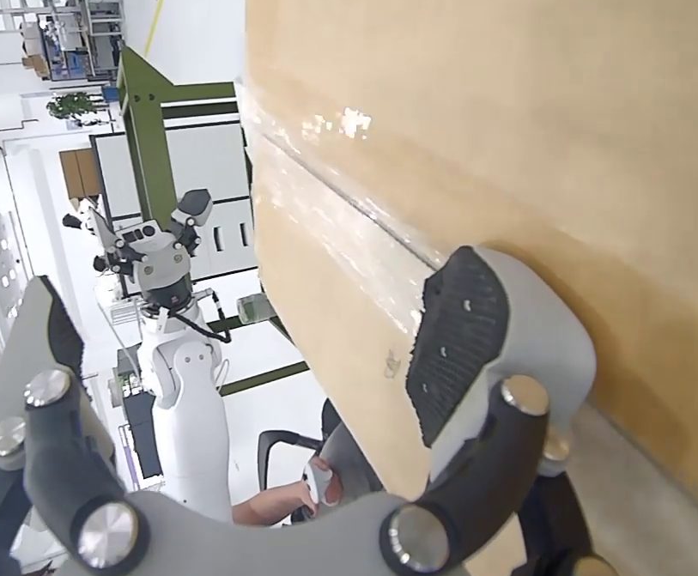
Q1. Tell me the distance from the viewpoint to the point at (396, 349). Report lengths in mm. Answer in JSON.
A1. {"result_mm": 156}

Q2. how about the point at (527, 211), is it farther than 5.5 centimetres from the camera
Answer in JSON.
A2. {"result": true}

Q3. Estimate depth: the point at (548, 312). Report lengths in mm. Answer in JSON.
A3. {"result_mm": 86}

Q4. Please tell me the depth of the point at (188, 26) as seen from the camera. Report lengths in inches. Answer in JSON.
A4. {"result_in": 102.7}

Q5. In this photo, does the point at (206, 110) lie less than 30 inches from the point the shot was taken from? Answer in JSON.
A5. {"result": false}

